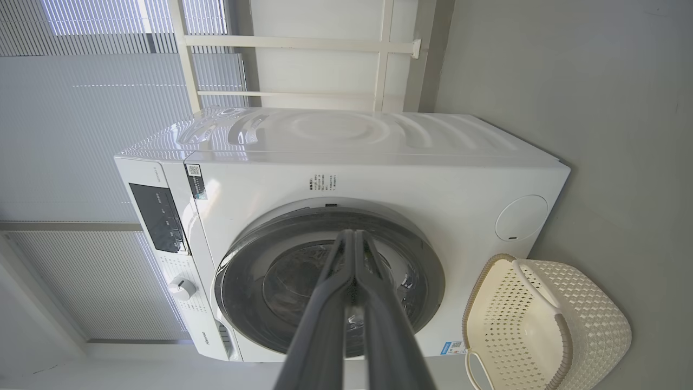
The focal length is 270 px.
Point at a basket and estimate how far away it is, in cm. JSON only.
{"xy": [547, 328], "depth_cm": 54.5}
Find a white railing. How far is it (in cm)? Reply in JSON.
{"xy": [381, 46], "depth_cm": 108.4}
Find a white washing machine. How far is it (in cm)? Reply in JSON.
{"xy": [251, 180], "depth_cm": 43.5}
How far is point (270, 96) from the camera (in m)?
1.186
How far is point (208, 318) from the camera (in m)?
0.601
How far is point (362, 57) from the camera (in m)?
1.129
